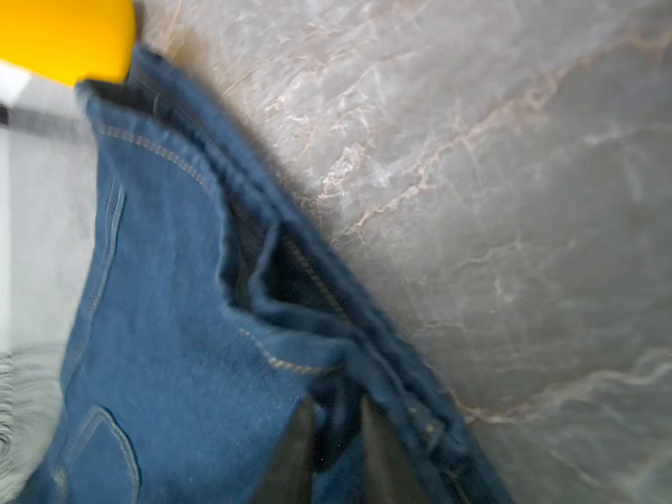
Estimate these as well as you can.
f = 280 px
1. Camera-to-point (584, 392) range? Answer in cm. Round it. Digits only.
7
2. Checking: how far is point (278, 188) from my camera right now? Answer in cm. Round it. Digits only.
12
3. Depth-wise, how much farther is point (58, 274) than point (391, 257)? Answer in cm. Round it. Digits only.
22
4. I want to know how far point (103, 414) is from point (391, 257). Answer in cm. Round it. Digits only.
24
